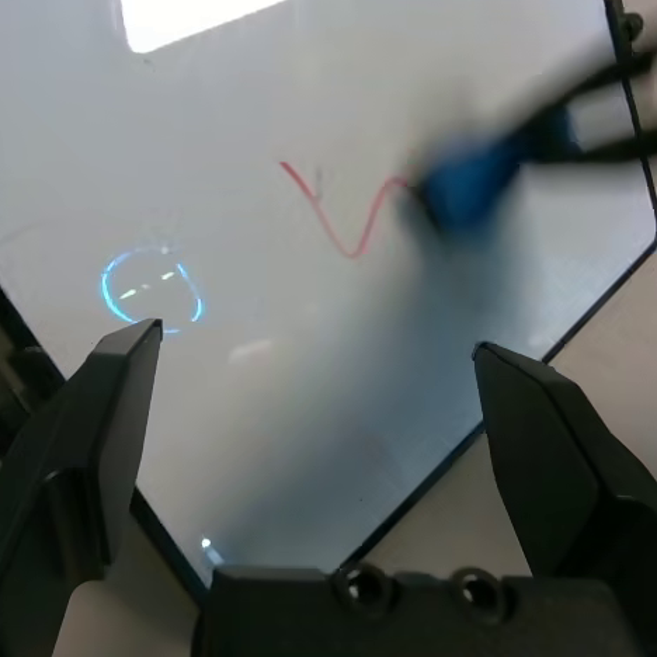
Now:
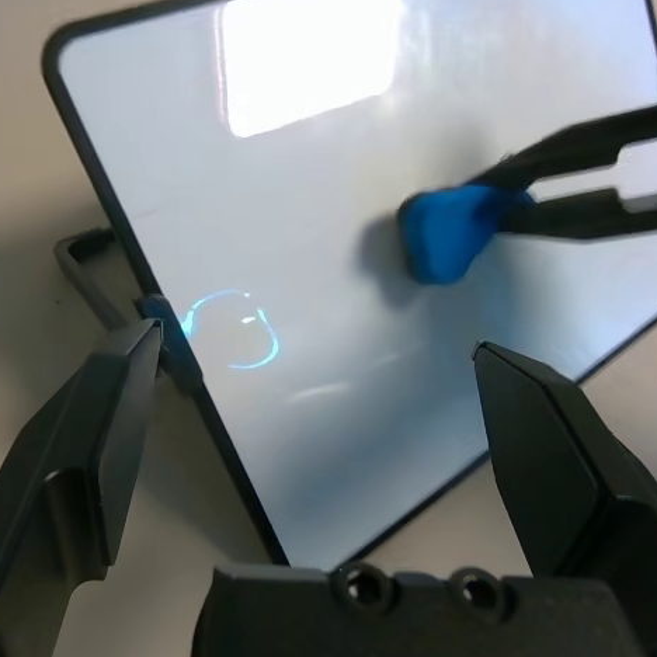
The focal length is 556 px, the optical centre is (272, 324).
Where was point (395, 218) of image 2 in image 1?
moved
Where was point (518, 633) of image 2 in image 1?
on the gripper
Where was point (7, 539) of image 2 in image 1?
on the gripper
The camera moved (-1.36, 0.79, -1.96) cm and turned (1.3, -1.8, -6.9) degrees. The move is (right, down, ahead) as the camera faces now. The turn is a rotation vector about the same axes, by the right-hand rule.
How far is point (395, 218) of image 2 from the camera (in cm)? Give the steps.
Match in image 1: it moved, so can't triangulate
Depth ≈ 21.1 cm
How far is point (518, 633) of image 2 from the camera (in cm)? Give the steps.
Match in image 1: it moves with the camera, so can't triangulate
Depth ≈ 5.6 cm
